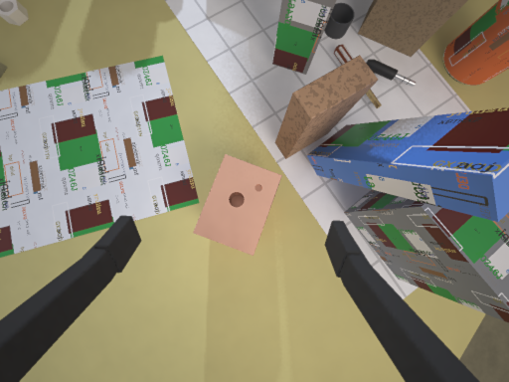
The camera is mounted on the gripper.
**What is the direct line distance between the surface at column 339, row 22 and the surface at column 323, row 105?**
23.1 centimetres

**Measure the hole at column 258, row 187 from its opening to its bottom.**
0.4 centimetres

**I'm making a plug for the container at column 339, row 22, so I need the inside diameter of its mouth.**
3.1 centimetres

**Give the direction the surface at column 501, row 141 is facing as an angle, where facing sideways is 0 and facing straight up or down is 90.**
26 degrees

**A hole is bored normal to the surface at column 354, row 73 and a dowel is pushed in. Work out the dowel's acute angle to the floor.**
90 degrees

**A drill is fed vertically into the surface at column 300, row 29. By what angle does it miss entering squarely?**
90 degrees

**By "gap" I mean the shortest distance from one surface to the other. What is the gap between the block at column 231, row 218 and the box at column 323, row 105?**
4.2 centimetres

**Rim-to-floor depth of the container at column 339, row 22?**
2.0 centimetres

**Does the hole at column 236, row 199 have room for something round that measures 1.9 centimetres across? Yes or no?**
no

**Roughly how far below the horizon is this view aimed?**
82 degrees

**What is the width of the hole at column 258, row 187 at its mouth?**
0.6 centimetres

